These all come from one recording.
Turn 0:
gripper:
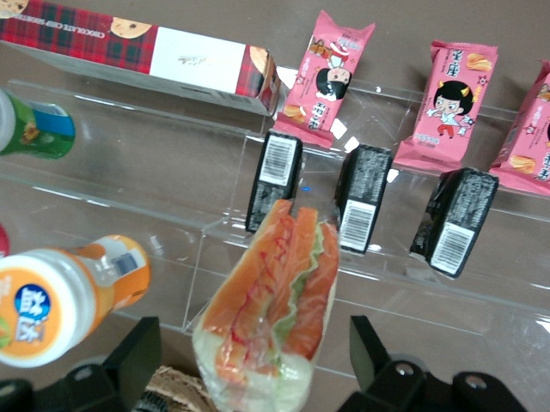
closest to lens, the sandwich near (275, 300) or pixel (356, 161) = sandwich near (275, 300)
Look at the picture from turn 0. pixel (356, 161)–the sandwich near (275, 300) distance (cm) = 12.1
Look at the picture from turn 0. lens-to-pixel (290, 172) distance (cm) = 23.0
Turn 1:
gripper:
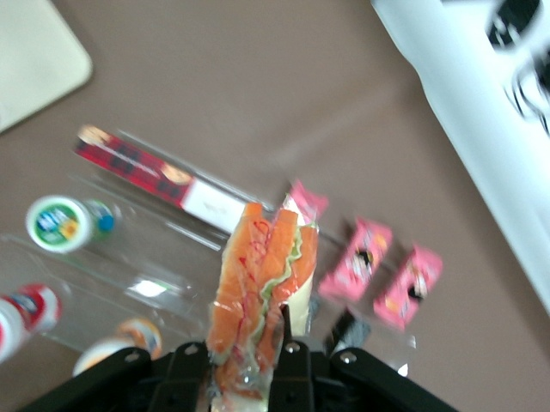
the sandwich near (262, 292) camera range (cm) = 14.2
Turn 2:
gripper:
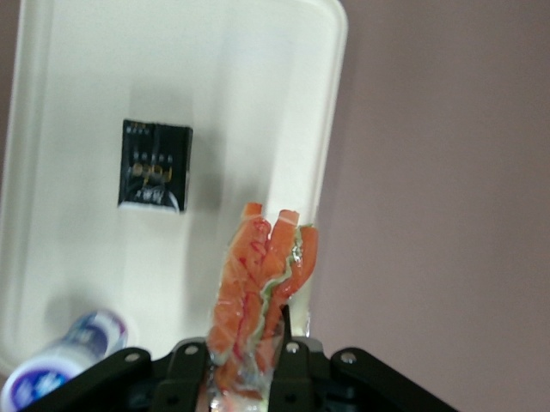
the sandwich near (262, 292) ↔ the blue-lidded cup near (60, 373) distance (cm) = 17.9
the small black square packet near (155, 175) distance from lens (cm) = 27.0
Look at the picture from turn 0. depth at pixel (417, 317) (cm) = 36.5
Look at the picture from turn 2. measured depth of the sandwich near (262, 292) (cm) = 13.9
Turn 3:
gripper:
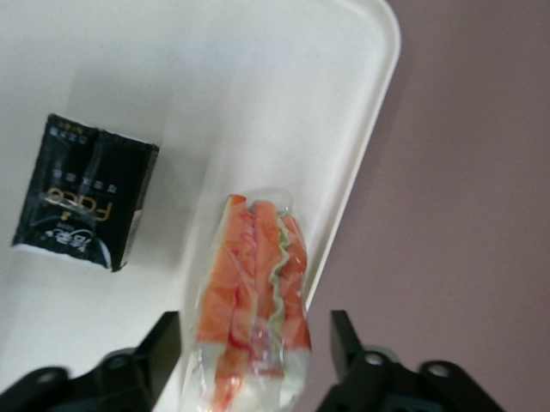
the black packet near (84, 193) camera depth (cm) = 16.9
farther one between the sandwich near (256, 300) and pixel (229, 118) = pixel (229, 118)
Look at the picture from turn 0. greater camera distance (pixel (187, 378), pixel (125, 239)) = pixel (187, 378)
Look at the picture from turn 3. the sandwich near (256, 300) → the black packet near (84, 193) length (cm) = 10.4
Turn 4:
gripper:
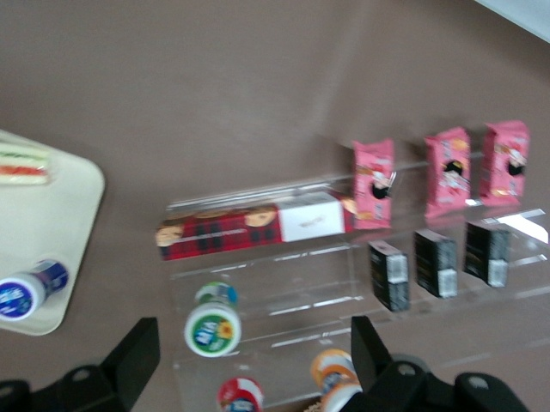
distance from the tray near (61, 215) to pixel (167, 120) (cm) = 20.1
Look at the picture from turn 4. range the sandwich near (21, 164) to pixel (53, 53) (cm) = 15.6
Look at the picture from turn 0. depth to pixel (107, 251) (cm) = 20.5
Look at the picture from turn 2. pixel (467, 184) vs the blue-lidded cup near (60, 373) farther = pixel (467, 184)
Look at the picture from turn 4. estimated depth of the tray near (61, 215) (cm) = 46.3
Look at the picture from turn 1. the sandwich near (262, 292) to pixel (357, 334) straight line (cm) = 29.6
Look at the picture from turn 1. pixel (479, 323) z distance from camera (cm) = 57.2
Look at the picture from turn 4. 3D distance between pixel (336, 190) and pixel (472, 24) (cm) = 33.3
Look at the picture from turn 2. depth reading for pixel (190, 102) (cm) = 29.9
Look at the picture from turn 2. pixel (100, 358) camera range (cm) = 24.8
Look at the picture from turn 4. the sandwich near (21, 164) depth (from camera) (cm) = 44.7
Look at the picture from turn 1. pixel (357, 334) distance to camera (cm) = 39.4
